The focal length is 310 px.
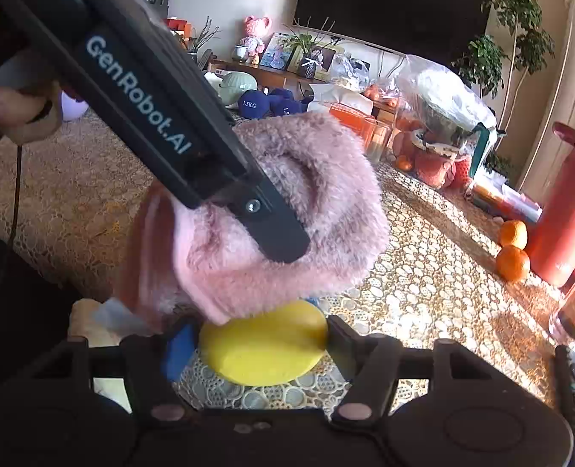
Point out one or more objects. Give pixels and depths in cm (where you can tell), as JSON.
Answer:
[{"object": "lace tablecloth", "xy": [418, 297]}, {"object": "round yellow container", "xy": [264, 350], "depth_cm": 11.5}]

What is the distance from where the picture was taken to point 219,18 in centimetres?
208.0

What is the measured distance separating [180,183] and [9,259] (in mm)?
225

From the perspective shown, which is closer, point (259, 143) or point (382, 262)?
point (259, 143)

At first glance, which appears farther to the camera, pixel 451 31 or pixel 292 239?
pixel 451 31

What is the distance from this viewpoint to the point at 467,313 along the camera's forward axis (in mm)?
259

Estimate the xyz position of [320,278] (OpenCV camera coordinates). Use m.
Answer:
(0.014, 0.019, 0.136)

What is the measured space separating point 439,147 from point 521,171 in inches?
59.43

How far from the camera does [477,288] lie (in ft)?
0.985

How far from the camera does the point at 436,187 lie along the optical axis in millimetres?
541

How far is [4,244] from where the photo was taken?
192 millimetres

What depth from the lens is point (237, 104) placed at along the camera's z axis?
642mm

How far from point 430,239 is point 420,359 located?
31.5 cm

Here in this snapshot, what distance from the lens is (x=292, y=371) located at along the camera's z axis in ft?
0.392

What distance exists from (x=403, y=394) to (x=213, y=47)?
267.3cm

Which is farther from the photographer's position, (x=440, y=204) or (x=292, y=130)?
(x=440, y=204)

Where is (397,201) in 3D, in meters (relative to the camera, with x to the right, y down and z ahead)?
(0.158, -0.046, 0.436)

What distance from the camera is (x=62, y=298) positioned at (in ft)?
0.572
